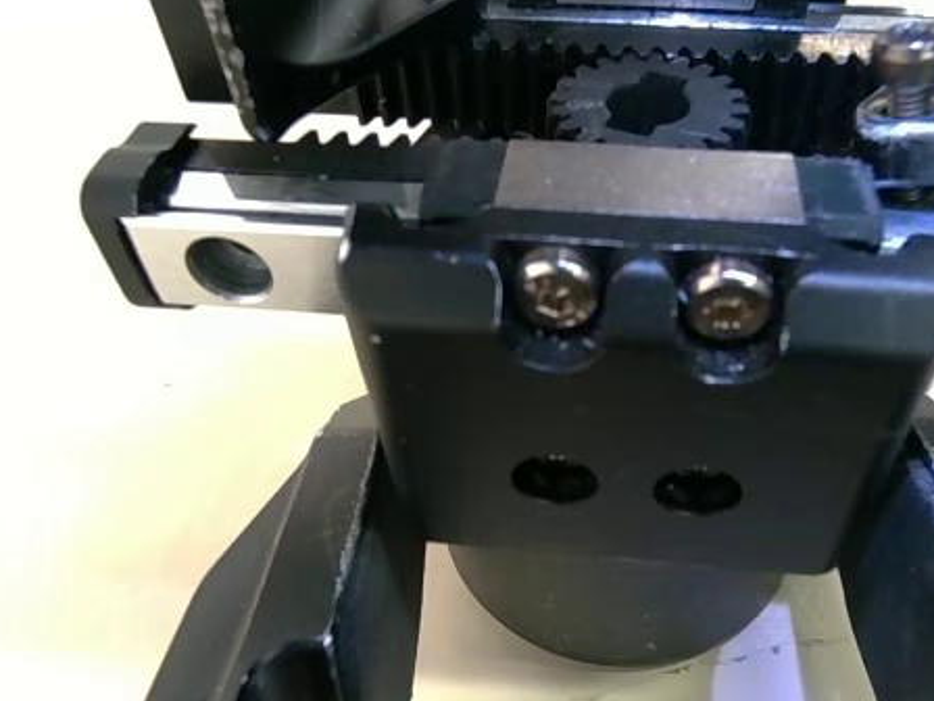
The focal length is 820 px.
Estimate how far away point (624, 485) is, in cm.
6.3
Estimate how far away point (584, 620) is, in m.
0.084
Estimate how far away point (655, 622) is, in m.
0.084
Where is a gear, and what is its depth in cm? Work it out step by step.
Pixel: (666, 101)
Opposite edges: (554, 93), (749, 107)
Apparent size = √((749 - 554)² + (107 - 93)²) = 196 px
Physical size ≈ 1.6 cm
Depth = focal length × physical size / apparent size = 820 × 1.6 / 196 = 6.7 cm
